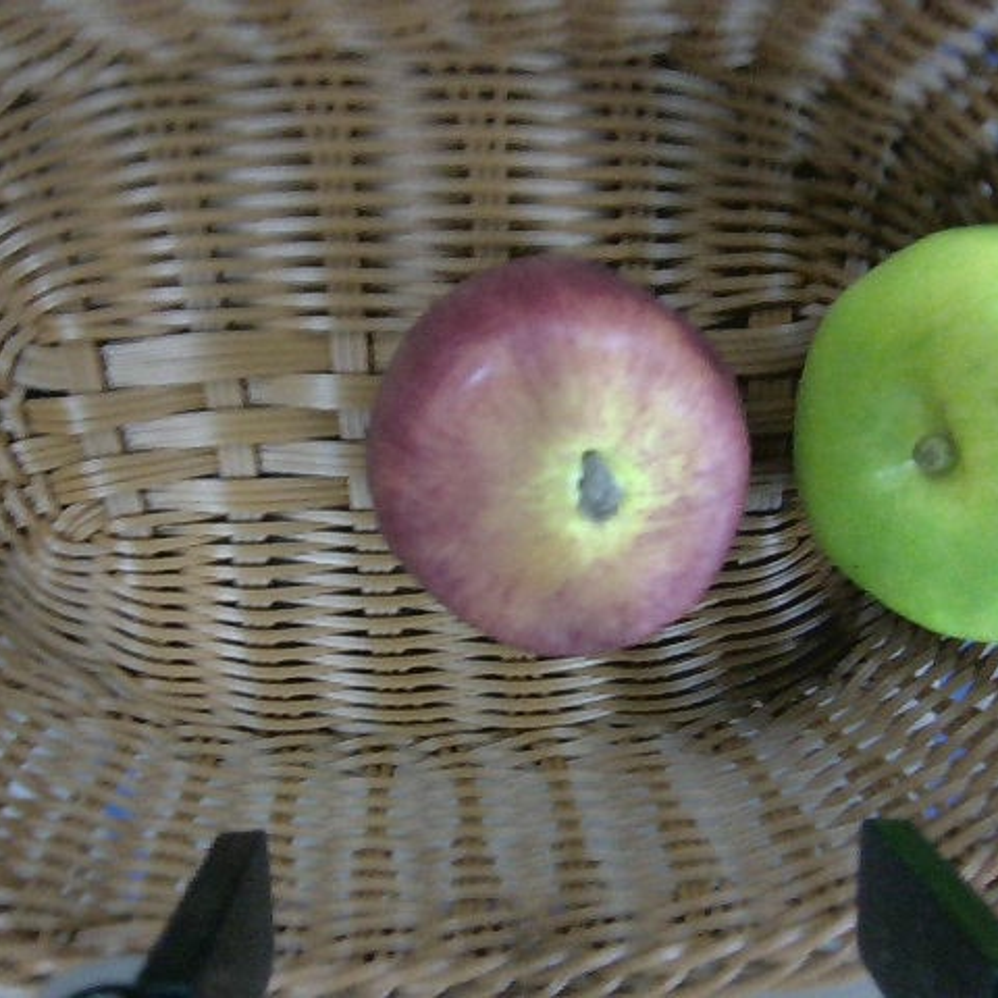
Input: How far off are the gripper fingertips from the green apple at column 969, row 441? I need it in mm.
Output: The distance separating the green apple at column 969, row 441 from the fingertips is 103 millimetres.
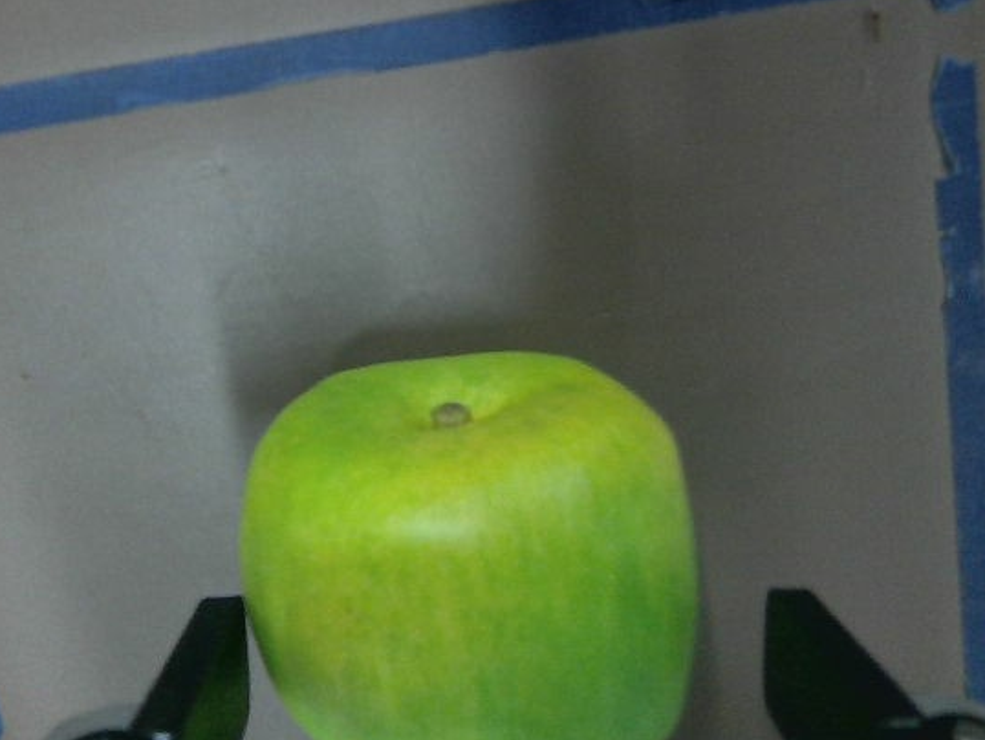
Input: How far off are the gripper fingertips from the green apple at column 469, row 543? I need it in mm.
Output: The distance separating the green apple at column 469, row 543 from the fingertips is 35 millimetres.
